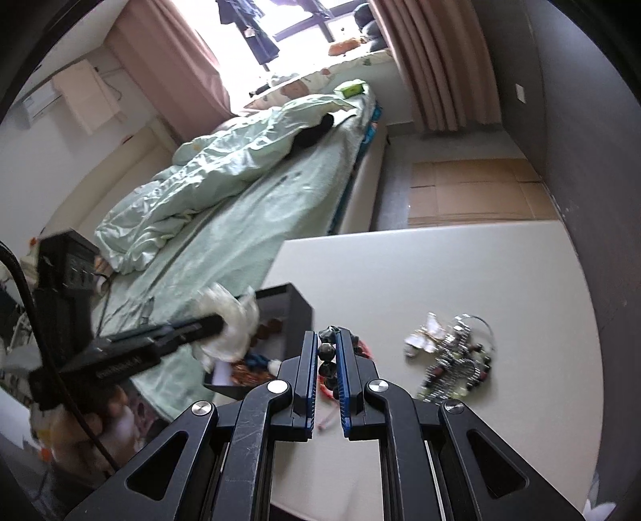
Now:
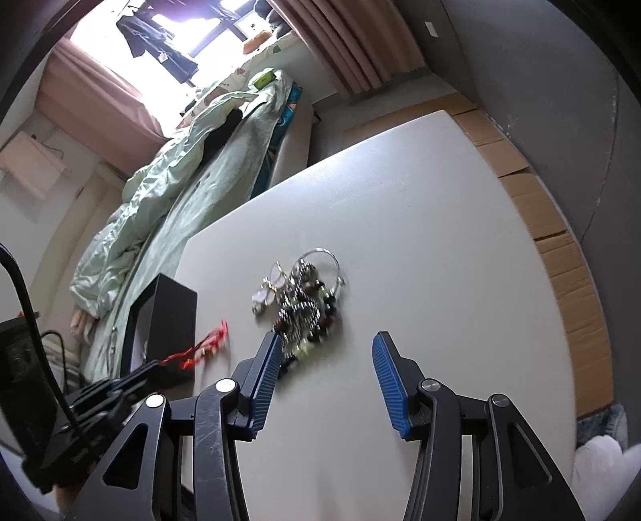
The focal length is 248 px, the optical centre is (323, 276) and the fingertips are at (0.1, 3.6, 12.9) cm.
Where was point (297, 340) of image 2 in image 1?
[454, 385]
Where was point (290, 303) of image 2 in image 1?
[452, 355]
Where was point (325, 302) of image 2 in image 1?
[484, 363]
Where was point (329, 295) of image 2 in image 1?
[488, 358]
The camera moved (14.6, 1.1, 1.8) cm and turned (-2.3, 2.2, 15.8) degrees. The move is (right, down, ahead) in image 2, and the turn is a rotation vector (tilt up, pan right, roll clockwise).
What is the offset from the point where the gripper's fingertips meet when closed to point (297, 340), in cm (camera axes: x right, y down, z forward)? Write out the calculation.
Match in image 1: (454, 385)
Lens distortion: too large to triangulate
Depth ≈ 16.6 cm
Right of the camera = (x - centre x) × depth / focal length = (297 - 323) × 16.6 / 248 = -1.7 cm
Down from the camera = (y - centre y) × depth / focal length = (340 - 276) × 16.6 / 248 = 4.3 cm
From the fingertips = (right, down, depth) - fingertips = (-1.7, 4.3, 16.6) - (0.1, 3.6, 12.9) = (-1.8, 0.7, 3.7) cm
Is that point where the fingertips would close? no
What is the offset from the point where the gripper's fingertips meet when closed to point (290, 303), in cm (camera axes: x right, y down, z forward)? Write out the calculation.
Match in image 1: (452, 355)
Lens distortion: too large to triangulate
Depth ≈ 18.1 cm
Right of the camera = (x - centre x) × depth / focal length = (290 - 323) × 18.1 / 248 = -2.4 cm
Down from the camera = (y - centre y) × depth / focal length = (303 - 276) × 18.1 / 248 = 2.0 cm
From the fingertips = (right, down, depth) - fingertips = (-2.4, 2.0, 18.1) - (0.1, 3.6, 12.9) = (-2.5, -1.6, 5.2) cm
Is that point where the fingertips would close? no
